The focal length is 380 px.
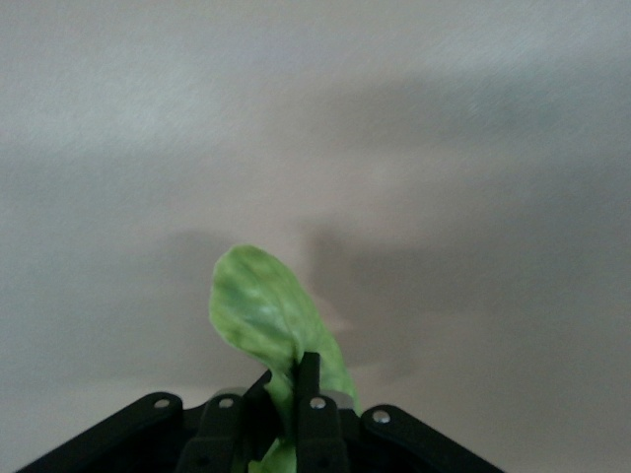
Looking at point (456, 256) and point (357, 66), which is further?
point (456, 256)

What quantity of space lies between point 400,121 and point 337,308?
10.4cm

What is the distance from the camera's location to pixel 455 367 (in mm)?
224

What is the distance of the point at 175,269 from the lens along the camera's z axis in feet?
0.678

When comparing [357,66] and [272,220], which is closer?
[357,66]

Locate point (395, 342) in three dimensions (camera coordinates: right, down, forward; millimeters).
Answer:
(44, 59, 220)

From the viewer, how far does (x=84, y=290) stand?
210 mm

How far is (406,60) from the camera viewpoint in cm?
17.7

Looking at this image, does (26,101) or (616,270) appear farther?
(616,270)

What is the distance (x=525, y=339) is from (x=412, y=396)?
0.243 ft

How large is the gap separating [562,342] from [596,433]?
0.072 m

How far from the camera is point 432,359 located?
0.731ft

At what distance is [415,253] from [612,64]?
0.127 meters

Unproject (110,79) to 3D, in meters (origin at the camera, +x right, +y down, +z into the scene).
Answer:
(-0.098, -0.077, 0.180)

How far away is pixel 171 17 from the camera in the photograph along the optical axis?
0.172 metres

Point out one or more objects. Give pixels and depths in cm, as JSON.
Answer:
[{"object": "lettuce", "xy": [266, 319], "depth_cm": 13.6}]

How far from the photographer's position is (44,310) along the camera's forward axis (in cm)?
21.4

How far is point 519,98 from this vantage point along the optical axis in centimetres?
18.2
